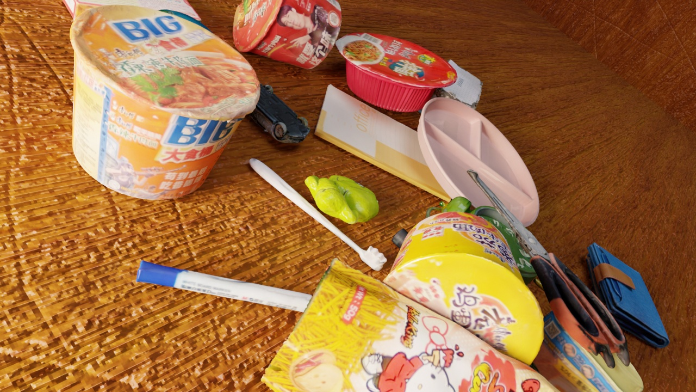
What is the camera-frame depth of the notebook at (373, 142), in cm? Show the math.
Edges: (315, 127), (450, 198)
True size across the view ≈ 21.7 cm
Size in pixels = √((450 - 315)² + (198 - 127)²) = 153 px
Focal length ≈ 500 px
Depth = focal length · true size / size in pixels = 500 · 21.7 / 153 = 70.9 cm
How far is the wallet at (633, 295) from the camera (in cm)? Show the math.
Edges: (590, 245), (664, 347)
True size across the view ≈ 17.8 cm
Size in pixels = √((664 - 590)² + (347 - 245)²) = 126 px
Depth = focal length · true size / size in pixels = 500 · 17.8 / 126 = 70.6 cm
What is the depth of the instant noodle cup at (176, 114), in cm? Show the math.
Edges: (154, 9), (154, 200)
True size across the view ≈ 16.7 cm
Size in pixels = 200 - 9 = 191 px
Depth = focal length · true size / size in pixels = 500 · 16.7 / 191 = 43.7 cm
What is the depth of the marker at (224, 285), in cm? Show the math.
Edges: (137, 270), (308, 302)
True size across the view ≈ 13.9 cm
Size in pixels = √((308 - 137)² + (302 - 270)²) = 174 px
Depth = focal length · true size / size in pixels = 500 · 13.9 / 174 = 39.9 cm
